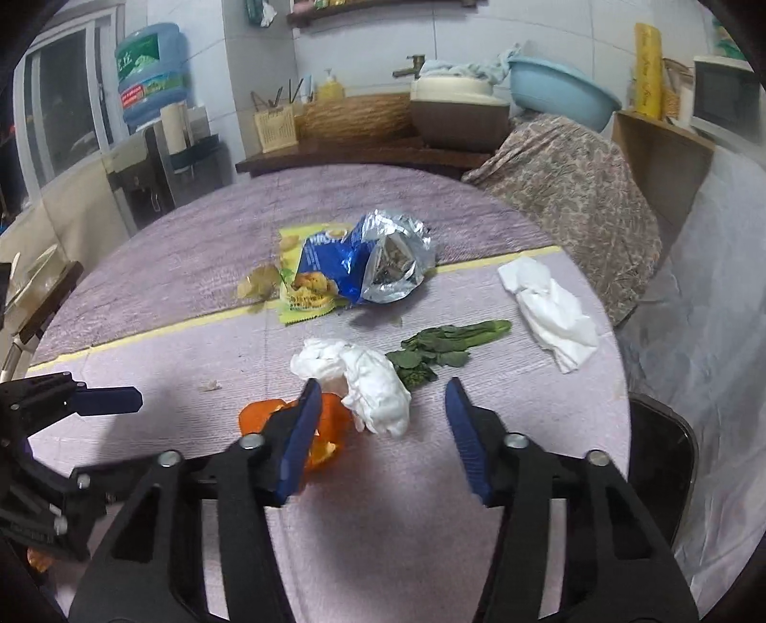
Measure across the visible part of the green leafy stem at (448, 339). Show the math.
Actual span ≈ 3.1 cm
Endpoints: (441, 325), (462, 366)
Span in the image = √((462 - 441)² + (366 - 325)²) = 46 px
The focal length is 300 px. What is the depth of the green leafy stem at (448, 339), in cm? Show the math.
Distance from the camera = focal length · actual span / span in the image = 300 · 3.1 / 46 = 20.2 cm
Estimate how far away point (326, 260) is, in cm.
20.2
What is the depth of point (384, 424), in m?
0.120
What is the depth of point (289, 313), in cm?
22.5
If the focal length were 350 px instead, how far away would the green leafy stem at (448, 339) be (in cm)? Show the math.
Distance from the camera = focal length · actual span / span in the image = 350 · 3.1 / 46 = 23.6 cm
